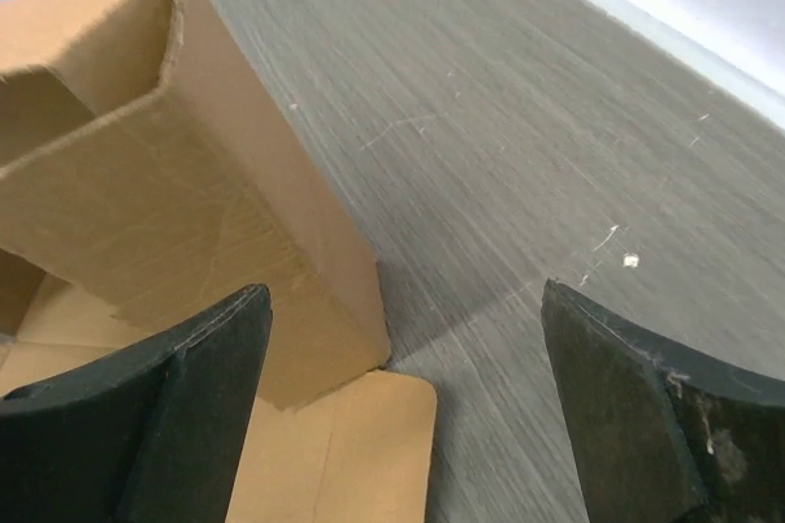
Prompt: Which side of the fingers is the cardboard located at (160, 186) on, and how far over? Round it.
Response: 6 cm left

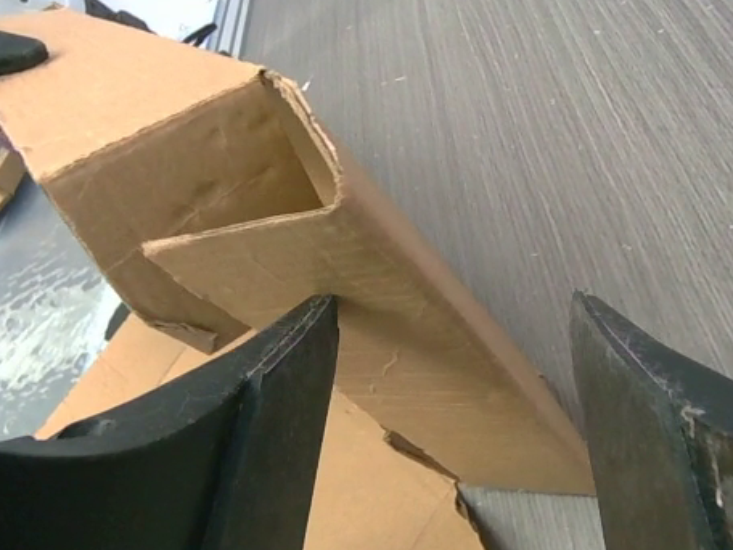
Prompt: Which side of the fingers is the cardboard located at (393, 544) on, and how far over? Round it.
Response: 3 cm left

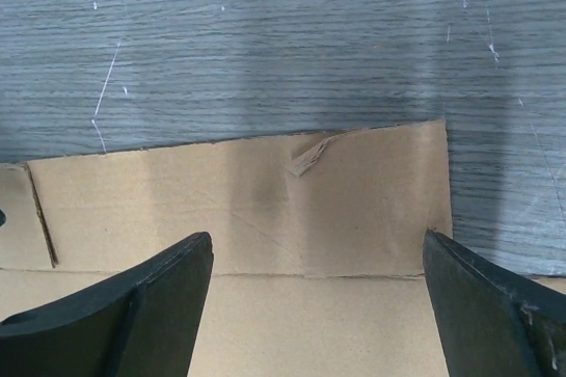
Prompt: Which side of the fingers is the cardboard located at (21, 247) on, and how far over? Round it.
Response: 16 cm left

